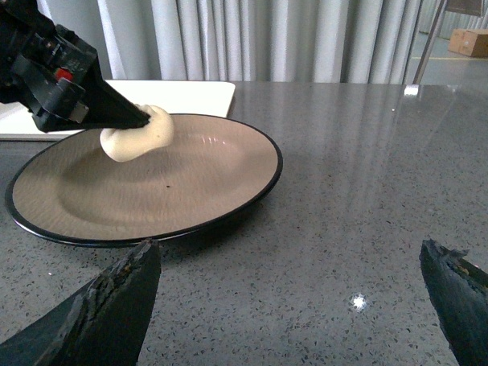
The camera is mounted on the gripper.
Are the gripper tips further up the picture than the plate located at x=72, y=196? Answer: no
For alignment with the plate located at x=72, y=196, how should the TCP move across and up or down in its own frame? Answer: 16.1 cm to the left, 7.6 cm down
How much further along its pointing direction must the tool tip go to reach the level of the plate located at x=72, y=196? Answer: about 14.2 cm
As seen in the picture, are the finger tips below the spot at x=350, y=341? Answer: no
